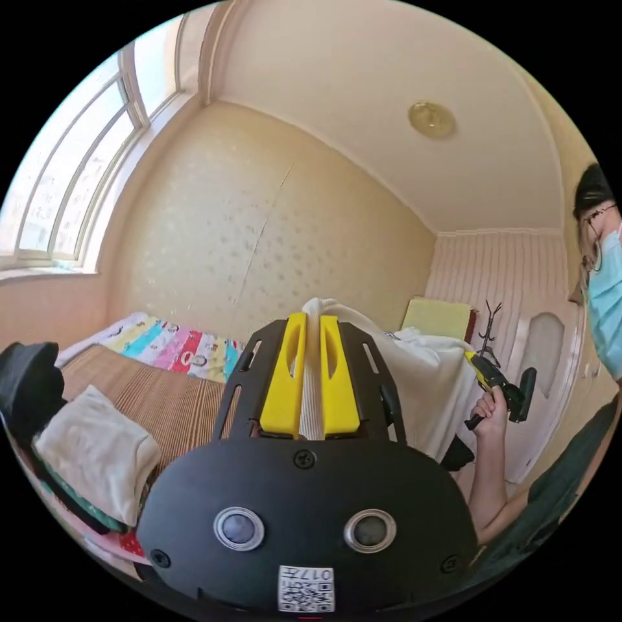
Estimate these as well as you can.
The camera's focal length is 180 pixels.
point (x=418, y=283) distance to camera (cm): 279.0
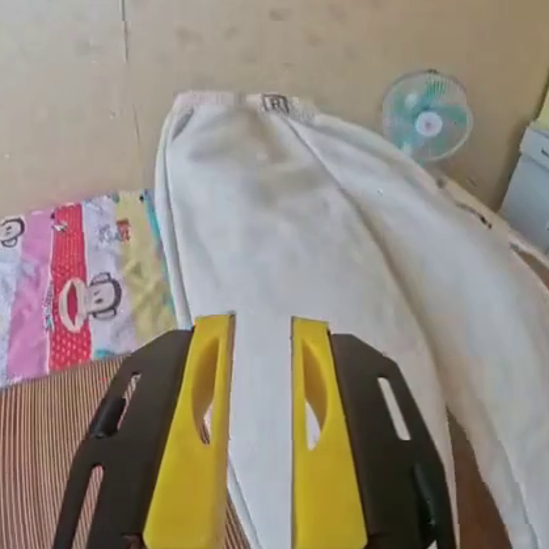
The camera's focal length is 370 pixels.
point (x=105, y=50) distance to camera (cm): 113.5
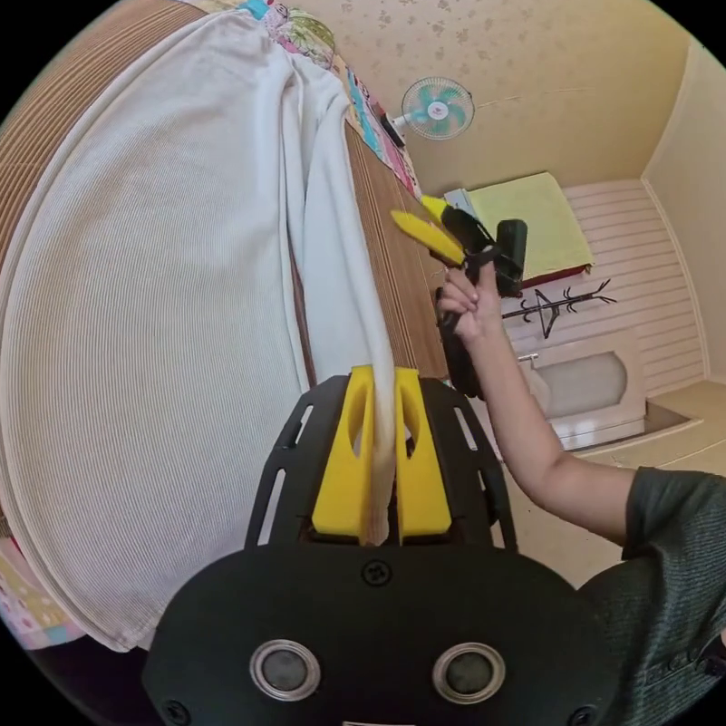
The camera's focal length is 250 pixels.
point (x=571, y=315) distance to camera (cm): 192.0
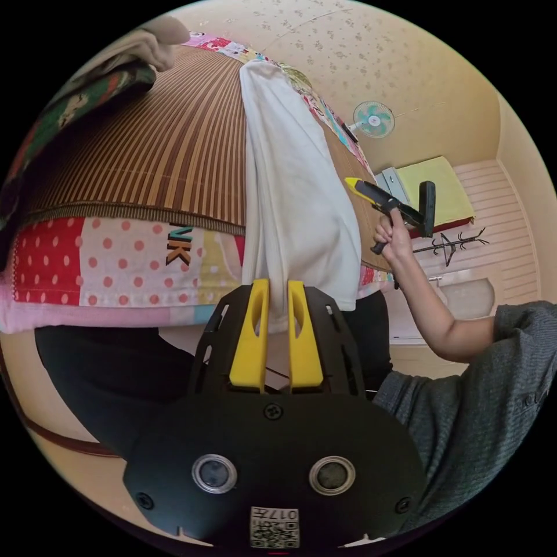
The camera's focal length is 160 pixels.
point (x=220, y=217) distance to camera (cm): 16.8
